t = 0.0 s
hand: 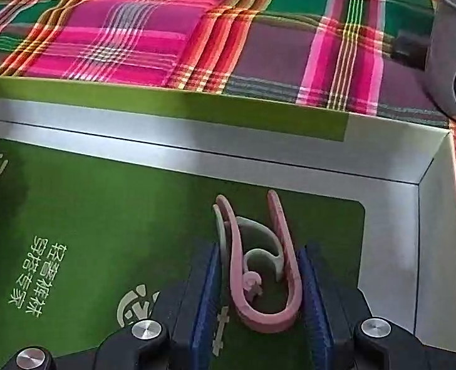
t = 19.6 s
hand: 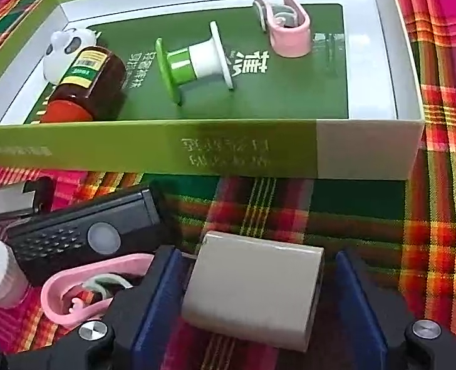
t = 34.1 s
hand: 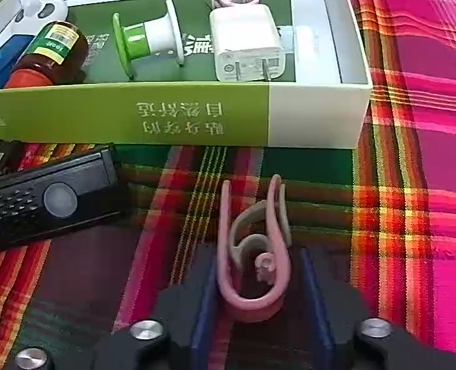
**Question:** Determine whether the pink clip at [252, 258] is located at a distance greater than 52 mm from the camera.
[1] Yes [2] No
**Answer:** 1

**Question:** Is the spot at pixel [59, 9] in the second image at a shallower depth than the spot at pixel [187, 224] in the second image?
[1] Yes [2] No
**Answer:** 2

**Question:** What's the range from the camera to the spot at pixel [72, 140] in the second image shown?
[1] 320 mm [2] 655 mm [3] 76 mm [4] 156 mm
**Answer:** 4

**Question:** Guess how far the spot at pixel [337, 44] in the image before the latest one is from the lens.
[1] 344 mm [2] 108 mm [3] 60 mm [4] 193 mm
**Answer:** 4

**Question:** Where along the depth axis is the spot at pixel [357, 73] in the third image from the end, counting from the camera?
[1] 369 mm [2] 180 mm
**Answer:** 2

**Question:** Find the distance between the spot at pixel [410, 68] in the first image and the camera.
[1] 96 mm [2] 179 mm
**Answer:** 2

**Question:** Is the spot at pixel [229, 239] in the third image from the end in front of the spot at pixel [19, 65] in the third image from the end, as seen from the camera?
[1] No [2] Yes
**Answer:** 2

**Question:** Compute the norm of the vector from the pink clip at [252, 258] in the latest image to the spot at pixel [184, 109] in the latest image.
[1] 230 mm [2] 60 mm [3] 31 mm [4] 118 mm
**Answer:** 2

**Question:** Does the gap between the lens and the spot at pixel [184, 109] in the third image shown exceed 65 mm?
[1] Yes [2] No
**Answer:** 1

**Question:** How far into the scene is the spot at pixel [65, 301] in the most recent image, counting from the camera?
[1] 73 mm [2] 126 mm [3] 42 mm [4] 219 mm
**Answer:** 2

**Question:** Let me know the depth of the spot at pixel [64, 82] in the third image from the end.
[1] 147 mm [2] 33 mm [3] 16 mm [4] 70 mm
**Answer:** 1

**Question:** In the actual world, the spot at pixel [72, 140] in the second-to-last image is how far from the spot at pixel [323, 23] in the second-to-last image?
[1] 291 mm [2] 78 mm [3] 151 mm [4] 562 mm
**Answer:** 3

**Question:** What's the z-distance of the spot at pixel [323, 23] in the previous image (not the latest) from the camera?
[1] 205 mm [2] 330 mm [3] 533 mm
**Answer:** 1

